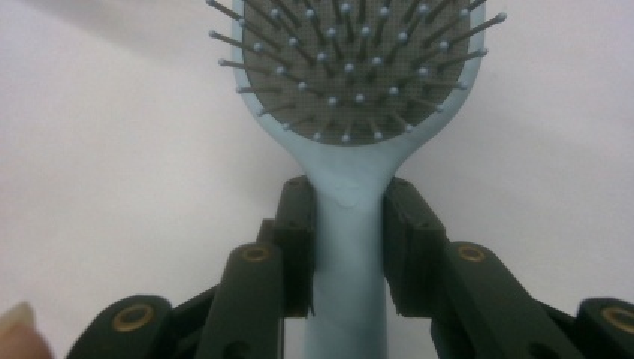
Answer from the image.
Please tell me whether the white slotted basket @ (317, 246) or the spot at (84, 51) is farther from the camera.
not in frame

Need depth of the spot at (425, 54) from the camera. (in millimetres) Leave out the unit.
79

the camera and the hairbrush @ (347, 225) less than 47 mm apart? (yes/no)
no

